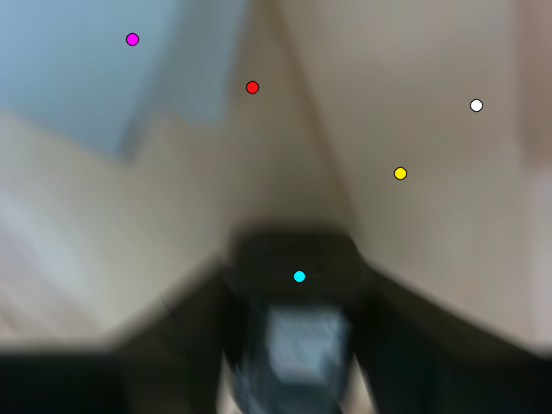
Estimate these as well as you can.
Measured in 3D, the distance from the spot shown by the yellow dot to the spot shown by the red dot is 0.042 meters.
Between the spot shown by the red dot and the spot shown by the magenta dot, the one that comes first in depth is the spot shown by the magenta dot.
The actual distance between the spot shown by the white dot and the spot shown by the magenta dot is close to 0.075 meters.
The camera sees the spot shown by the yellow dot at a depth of 0.094 meters.
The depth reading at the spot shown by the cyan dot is 0.084 meters.
